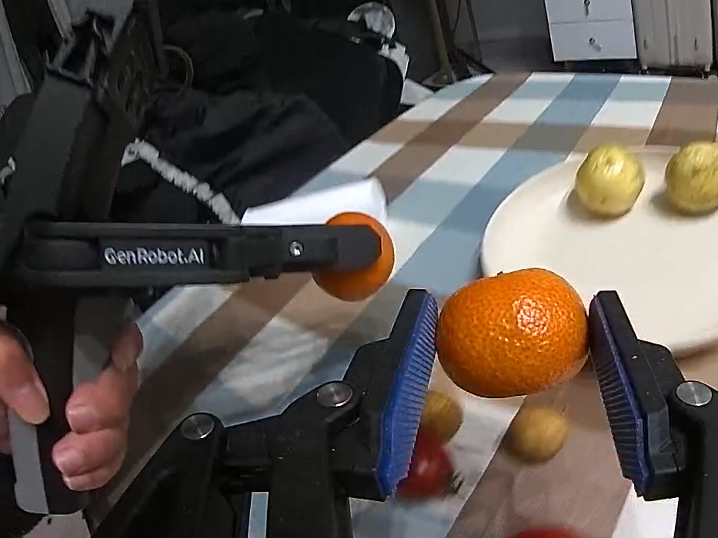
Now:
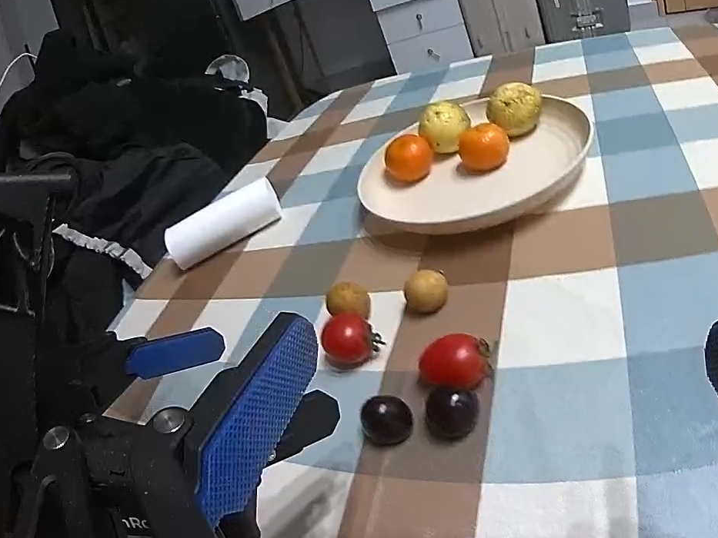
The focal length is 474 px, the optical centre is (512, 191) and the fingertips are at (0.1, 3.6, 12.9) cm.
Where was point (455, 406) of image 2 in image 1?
out of view
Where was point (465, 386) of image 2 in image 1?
out of view
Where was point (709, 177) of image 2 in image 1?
out of view
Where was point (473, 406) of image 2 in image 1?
out of view
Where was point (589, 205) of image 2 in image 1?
out of view
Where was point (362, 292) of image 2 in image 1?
[454, 405]
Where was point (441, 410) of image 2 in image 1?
out of view
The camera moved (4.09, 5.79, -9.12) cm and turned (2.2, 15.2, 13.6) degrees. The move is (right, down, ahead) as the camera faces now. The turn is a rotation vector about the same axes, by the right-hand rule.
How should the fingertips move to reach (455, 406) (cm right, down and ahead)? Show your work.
Match in image 1: out of view, so can't triangulate
Estimated depth ~ 19.9 cm
Right of the camera ~ -2.6 cm
Down from the camera ~ 9.8 cm
From the fingertips = (right, down, depth) - fingertips = (-2.6, 9.8, 19.9) - (0.1, 3.6, 12.9) = (-2.7, 6.2, 7.0) cm
Is that point where the fingertips would close? no
